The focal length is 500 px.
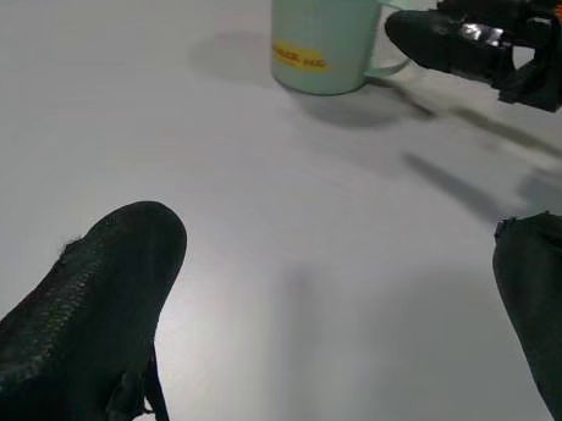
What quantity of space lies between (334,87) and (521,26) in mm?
130

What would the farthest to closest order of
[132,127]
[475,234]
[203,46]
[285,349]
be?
[203,46] → [132,127] → [475,234] → [285,349]

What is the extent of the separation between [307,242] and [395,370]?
0.247 feet

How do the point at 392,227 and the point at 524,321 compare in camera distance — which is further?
the point at 392,227

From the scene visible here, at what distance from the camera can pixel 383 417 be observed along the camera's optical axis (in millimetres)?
190

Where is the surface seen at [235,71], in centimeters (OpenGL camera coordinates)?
(-3.3, 10.2, -36.3)

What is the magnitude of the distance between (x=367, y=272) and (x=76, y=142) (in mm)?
188

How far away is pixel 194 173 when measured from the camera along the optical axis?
0.931ft

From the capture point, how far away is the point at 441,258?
0.802ft

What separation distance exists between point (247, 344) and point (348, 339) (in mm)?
43

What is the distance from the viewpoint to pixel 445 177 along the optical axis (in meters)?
0.288

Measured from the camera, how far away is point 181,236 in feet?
0.341

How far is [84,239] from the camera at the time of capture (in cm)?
8.0

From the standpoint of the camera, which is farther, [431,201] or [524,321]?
[431,201]

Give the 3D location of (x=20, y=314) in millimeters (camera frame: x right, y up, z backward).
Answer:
(-34, -14, -67)

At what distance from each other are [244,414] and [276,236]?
90 mm

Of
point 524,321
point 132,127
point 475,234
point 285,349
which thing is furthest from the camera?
point 132,127

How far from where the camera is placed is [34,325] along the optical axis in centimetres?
6.4

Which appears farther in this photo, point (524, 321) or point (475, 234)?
point (475, 234)

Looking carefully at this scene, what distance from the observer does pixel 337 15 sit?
30.9cm

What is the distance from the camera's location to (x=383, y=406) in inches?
7.59

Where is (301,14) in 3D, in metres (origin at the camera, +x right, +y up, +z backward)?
(0.013, 0.127, -0.315)
